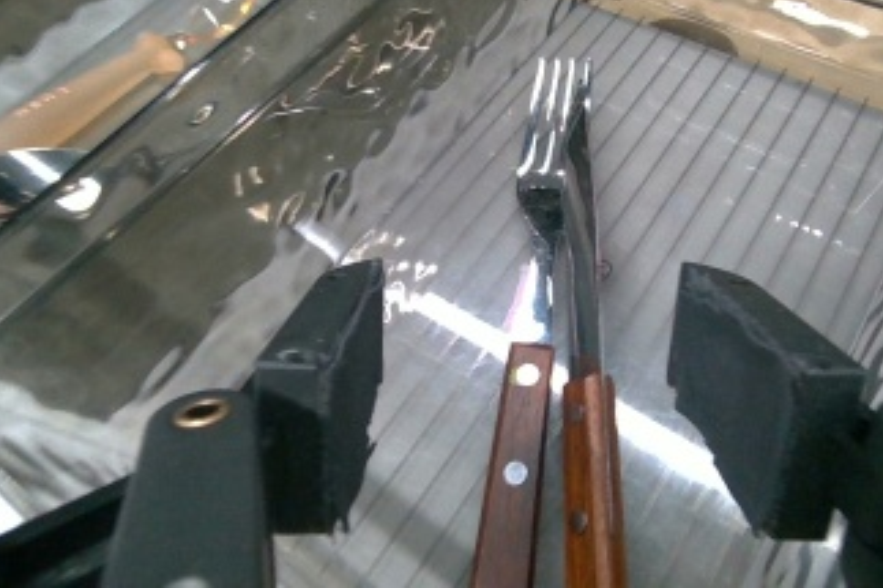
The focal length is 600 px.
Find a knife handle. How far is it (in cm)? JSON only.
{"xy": [507, 523], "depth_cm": 14.0}
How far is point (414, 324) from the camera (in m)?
0.187
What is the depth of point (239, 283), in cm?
17.1
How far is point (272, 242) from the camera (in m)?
0.173
